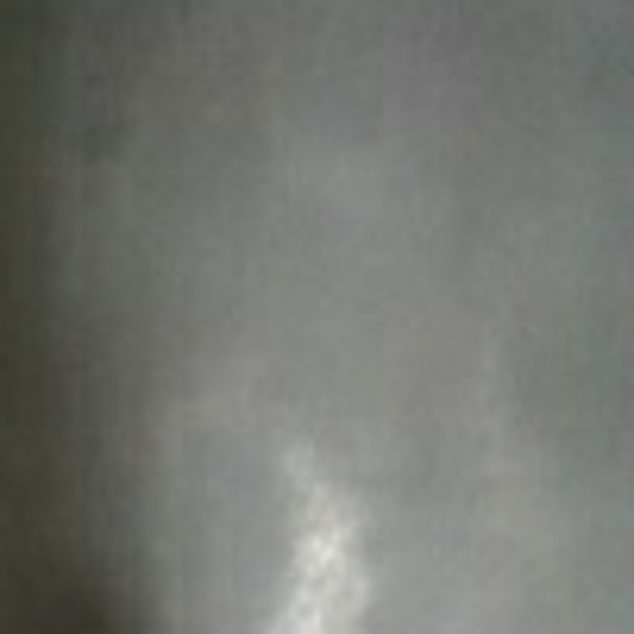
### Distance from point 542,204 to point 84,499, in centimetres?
Roughly 7.1 centimetres in a straight line.

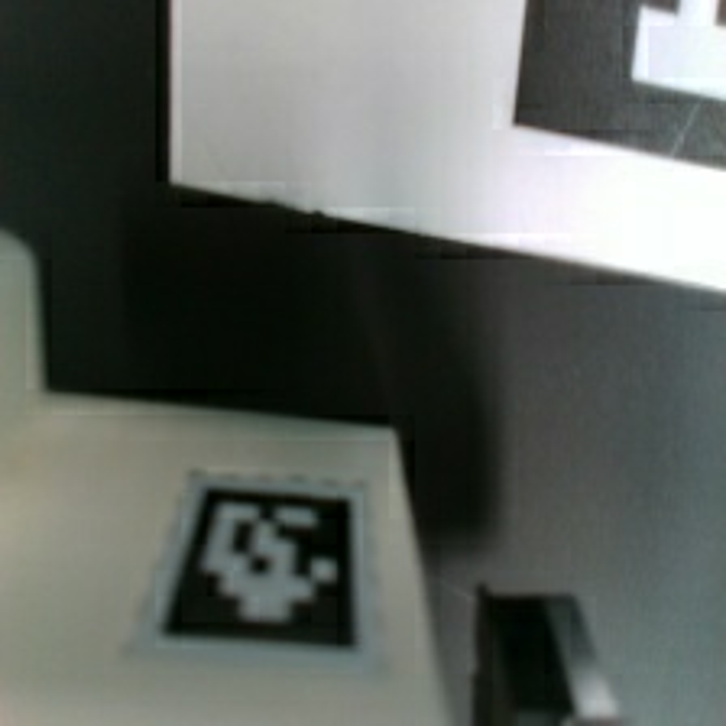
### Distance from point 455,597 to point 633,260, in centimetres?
Roughly 4.5 centimetres in a straight line.

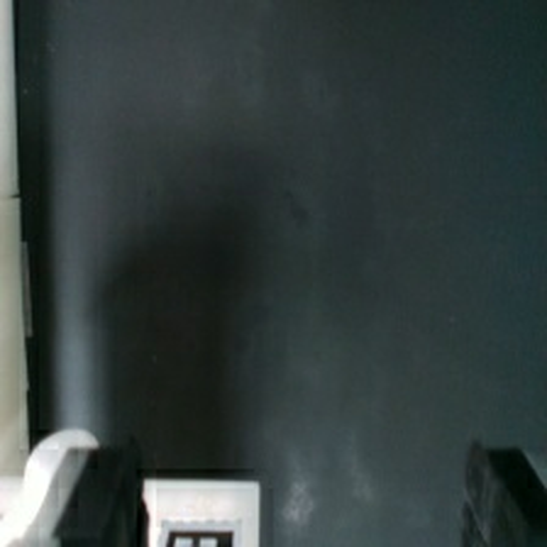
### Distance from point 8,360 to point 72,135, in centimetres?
Roughly 6.2 centimetres in a straight line.

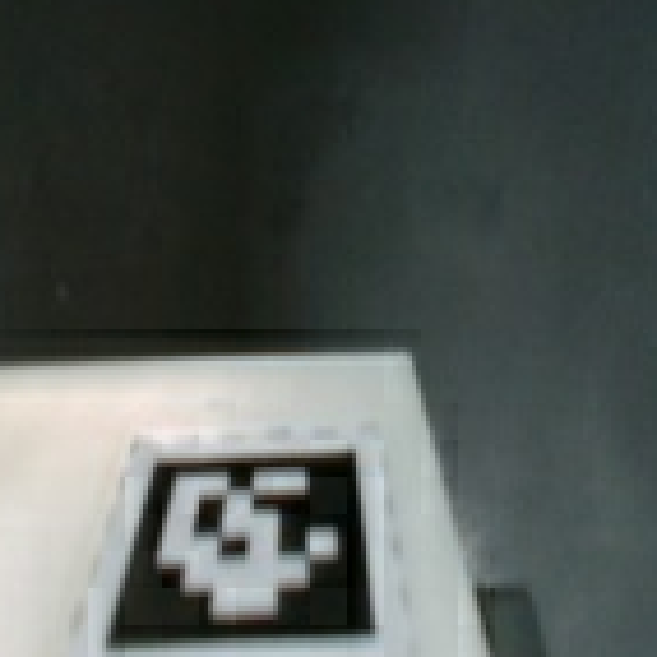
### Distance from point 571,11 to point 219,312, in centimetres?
Roughly 6.9 centimetres in a straight line.

